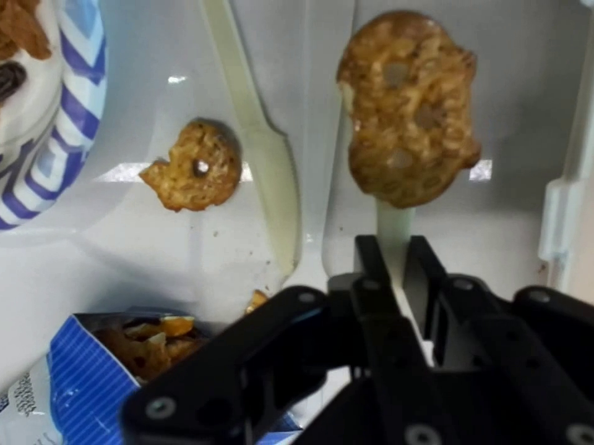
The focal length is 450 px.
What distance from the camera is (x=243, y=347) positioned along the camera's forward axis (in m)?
0.100

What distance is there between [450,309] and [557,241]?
73 millimetres

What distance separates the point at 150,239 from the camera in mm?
206

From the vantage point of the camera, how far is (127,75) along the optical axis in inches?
7.02

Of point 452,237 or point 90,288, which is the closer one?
point 452,237

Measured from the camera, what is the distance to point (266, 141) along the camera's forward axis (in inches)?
7.22

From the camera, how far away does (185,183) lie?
190 millimetres

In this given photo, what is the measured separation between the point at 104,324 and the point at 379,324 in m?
0.147

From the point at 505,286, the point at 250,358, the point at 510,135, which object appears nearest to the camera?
the point at 250,358

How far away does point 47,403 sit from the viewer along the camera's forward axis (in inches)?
8.65

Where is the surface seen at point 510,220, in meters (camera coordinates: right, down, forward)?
(0.090, -0.001, 0.189)

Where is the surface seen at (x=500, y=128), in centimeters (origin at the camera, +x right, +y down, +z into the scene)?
(7.9, -3.6, 17.5)

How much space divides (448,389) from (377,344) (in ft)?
0.053

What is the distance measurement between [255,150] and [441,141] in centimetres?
7.8

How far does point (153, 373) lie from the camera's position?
0.679ft

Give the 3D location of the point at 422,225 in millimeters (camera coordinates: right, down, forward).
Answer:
(54, 1, 193)

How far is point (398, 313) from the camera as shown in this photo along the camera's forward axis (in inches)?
4.28

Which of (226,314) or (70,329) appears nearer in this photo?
(70,329)

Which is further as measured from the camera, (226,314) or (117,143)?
(226,314)

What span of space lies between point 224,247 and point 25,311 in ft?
0.358

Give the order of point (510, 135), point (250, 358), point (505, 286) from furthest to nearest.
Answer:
1. point (505, 286)
2. point (510, 135)
3. point (250, 358)

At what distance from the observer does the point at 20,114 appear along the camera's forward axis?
185mm
